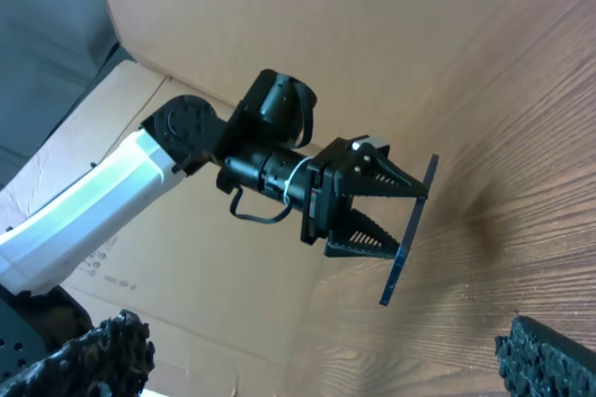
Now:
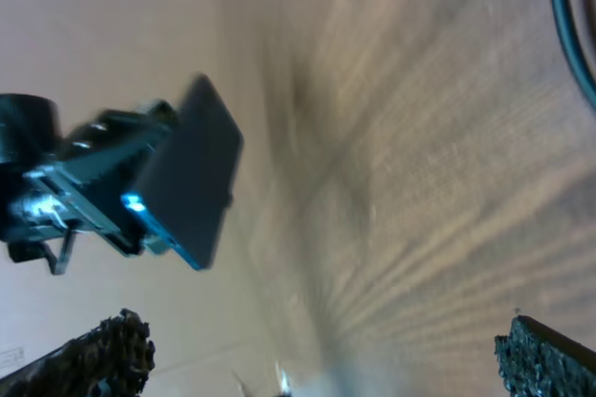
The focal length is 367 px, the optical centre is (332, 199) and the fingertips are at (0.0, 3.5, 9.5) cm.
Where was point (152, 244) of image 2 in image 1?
[330, 248]
